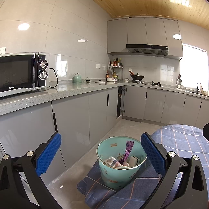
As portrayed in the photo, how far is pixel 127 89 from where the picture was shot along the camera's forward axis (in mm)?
1959

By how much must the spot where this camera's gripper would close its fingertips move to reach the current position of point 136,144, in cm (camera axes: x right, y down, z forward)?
(16.9, 16.3, 32.1)

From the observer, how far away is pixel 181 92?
145.1 cm

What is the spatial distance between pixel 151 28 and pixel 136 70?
3.816 feet

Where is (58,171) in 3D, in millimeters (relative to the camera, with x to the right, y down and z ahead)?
(-395, 591, 657)

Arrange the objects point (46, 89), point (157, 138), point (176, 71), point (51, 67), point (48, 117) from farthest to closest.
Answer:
point (176, 71), point (51, 67), point (46, 89), point (48, 117), point (157, 138)

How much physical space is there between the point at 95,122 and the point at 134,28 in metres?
2.209

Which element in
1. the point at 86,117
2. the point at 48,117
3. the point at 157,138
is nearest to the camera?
the point at 157,138

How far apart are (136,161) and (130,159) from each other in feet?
0.162

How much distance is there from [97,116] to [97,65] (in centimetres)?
128.7

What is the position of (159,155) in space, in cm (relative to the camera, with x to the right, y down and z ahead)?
(4.8, 4.3, 6.8)

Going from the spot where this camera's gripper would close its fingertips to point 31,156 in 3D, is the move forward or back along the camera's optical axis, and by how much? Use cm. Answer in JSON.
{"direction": "back", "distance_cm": 7.3}

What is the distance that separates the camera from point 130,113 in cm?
205.4

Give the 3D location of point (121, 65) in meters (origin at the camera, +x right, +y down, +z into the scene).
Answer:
(0.442, -1.004, 2.369)

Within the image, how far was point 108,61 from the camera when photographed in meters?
2.337

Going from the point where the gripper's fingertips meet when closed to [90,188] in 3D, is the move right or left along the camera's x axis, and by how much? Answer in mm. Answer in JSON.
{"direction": "left", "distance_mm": 63}

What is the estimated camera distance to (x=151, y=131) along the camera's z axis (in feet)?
5.465

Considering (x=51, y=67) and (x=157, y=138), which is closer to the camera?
(x=157, y=138)

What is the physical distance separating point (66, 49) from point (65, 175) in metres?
1.549

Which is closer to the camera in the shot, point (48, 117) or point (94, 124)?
point (48, 117)

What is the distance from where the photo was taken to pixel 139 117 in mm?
1981

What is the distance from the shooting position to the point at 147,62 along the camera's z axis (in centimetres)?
213.6

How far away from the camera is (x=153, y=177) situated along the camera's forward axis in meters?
0.240

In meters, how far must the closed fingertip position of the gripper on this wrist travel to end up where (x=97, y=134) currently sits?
1.131

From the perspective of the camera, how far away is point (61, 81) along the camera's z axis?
49.19 inches

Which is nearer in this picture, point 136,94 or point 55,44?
point 55,44

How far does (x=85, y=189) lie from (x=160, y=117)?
6.090ft
